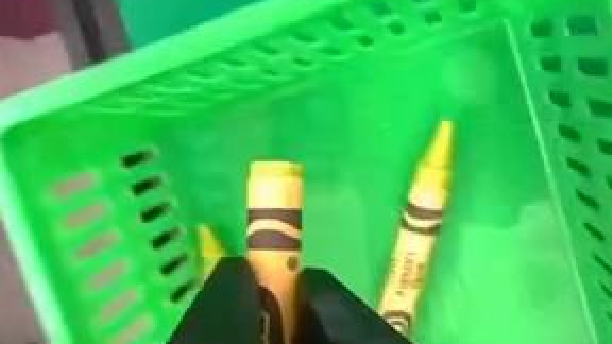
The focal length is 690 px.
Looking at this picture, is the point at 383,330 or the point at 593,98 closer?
the point at 383,330

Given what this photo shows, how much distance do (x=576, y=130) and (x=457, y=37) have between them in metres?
0.032

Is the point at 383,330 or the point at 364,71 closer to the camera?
the point at 383,330

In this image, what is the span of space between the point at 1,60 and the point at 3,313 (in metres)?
0.385

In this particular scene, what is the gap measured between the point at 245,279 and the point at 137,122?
0.066 metres

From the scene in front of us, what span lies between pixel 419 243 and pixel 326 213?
0.023m

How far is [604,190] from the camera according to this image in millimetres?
128

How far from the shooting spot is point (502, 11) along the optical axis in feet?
0.469

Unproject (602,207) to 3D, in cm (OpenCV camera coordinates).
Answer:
(5.3, 0.6, 13.3)

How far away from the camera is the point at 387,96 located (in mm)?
158

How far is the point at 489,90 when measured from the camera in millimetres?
153

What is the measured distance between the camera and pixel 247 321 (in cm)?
8.4

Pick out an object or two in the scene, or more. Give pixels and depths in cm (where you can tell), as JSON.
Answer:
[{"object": "yellow wax crayon", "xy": [273, 232], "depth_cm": 10.4}, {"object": "bright green plastic basket", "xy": [160, 107]}]

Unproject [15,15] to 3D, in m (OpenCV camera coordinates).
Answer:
(-0.389, -0.210, 0.888)

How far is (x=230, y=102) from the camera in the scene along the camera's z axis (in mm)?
163

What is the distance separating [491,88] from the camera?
15.3cm

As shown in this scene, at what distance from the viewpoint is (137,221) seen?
15.5 cm

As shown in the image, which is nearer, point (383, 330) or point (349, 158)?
point (383, 330)
